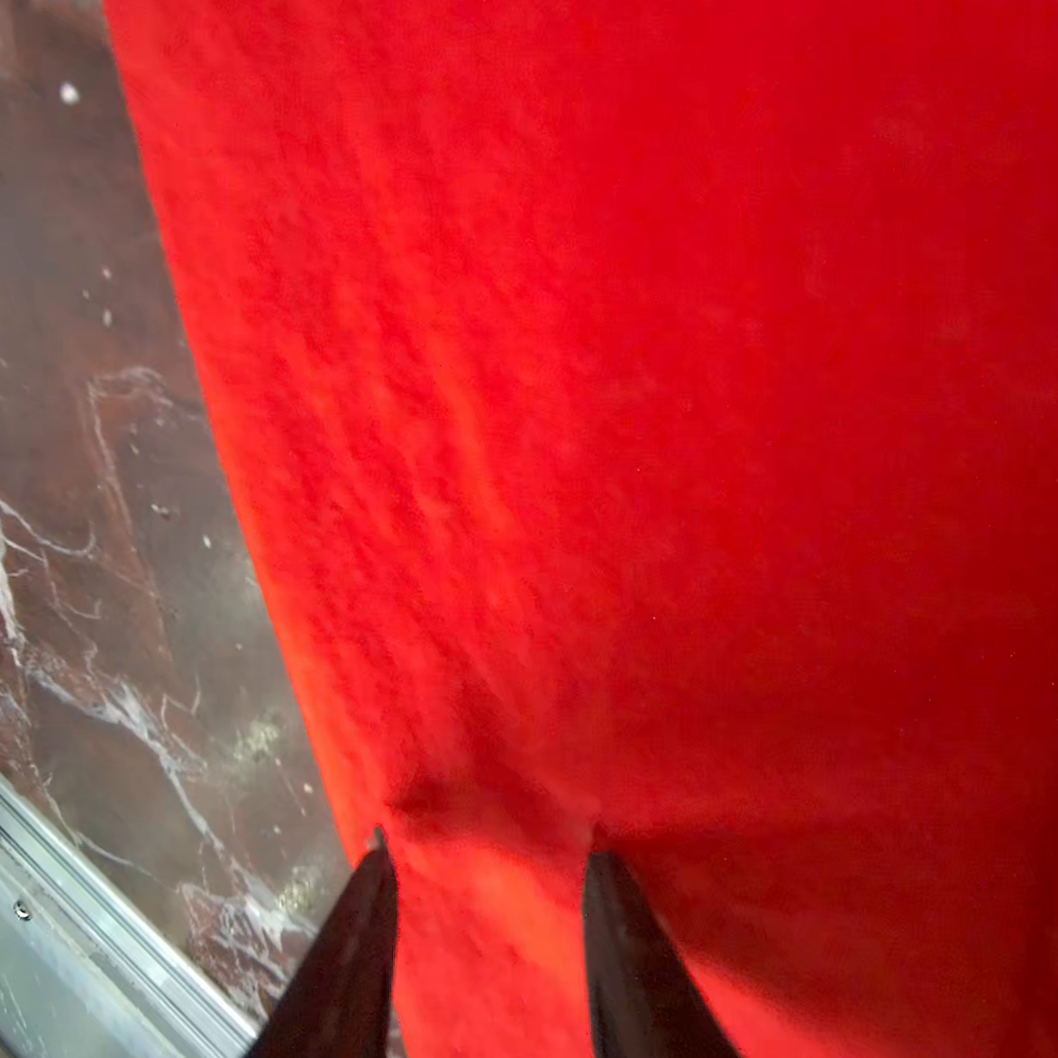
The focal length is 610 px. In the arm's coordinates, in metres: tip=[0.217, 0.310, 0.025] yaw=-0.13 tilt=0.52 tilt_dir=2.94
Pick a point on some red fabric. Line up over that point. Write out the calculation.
Red fabric: at (771, 352)
Where the gripper would land: (500, 840)
Error right in the picture ~ 0.026 m
Error up in the picture ~ 0.075 m
Picture right, in the arm's axes = (cos(yaw), sin(yaw)) = (cos(-0.13), sin(-0.13)) = (0.992, -0.130)
Picture up, in the arm's axes = (-sin(yaw), cos(yaw)) = (0.130, 0.992)
Move = error right * picture right + error up * picture up = 0.026 * (0.992, -0.130) + 0.075 * (0.130, 0.992) = (0.036, 0.071) m
Goal = tip + move = (0.217, 0.310) + (0.036, 0.071) = (0.253, 0.381) m
Length of the move = sqrt(0.036**2 + 0.071**2) = 0.080 m
Lined up before the move (within 0.02 m)? 0.080 >= 0.02, so no
